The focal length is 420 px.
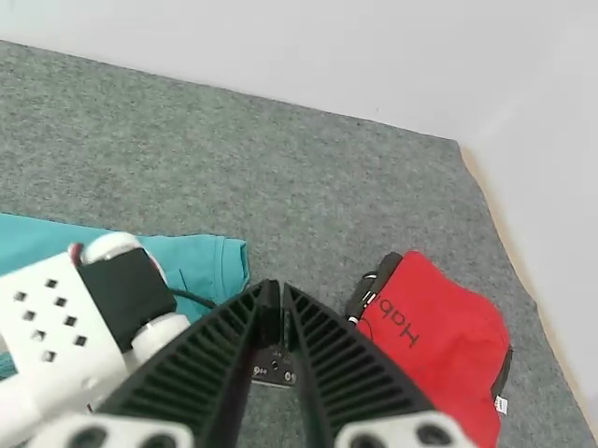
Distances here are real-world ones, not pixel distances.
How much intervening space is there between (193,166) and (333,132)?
22.0 cm

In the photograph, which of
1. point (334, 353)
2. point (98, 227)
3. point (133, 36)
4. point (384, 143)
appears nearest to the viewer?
point (334, 353)

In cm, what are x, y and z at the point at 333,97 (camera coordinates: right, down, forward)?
(3.6, -18.2, 60.4)

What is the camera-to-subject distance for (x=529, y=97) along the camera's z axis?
0.61 metres

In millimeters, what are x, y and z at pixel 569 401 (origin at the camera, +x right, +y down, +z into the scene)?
(297, 202, 478)

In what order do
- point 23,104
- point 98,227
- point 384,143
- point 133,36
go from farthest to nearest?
point 384,143 > point 133,36 > point 23,104 > point 98,227

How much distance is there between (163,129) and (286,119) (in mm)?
168

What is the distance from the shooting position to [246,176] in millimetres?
489

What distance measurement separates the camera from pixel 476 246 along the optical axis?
572 millimetres

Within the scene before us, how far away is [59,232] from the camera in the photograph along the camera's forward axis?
1.181ft

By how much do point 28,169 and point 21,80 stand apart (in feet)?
0.41

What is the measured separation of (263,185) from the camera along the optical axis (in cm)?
49.1

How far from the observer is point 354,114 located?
0.64m

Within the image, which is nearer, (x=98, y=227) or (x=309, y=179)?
(x=98, y=227)

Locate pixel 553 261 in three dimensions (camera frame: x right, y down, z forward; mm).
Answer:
(319, 49, 549)

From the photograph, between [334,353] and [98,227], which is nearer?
[334,353]

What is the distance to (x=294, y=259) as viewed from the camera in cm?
44.8

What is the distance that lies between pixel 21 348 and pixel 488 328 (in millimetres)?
392

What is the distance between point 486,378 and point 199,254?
28.2cm

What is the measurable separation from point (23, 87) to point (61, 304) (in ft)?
1.30

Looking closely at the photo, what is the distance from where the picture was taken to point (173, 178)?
44.9cm

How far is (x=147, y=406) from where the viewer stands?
0.259 ft

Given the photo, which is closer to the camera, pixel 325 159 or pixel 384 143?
pixel 325 159
